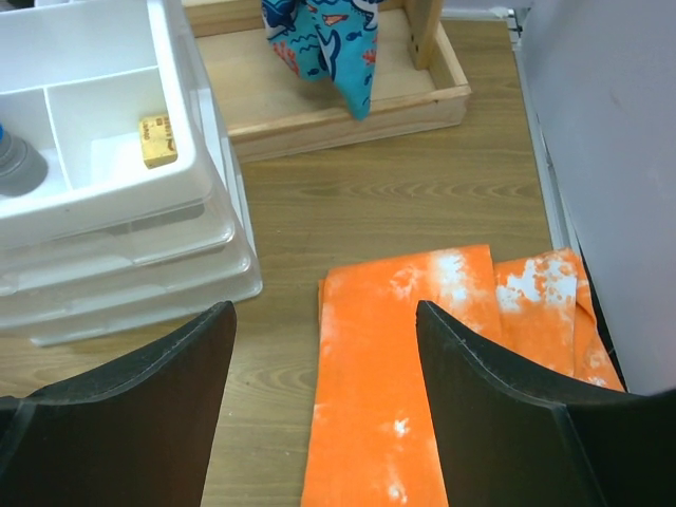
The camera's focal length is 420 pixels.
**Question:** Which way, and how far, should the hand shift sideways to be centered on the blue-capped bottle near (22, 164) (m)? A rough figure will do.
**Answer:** left: 0.17 m

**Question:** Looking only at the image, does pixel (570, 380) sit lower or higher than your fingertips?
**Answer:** lower

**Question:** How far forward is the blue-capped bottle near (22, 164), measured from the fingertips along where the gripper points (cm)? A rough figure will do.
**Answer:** around 11 cm

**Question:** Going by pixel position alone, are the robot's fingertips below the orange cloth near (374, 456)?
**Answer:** no

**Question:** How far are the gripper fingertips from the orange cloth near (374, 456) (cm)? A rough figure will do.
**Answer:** around 26 cm

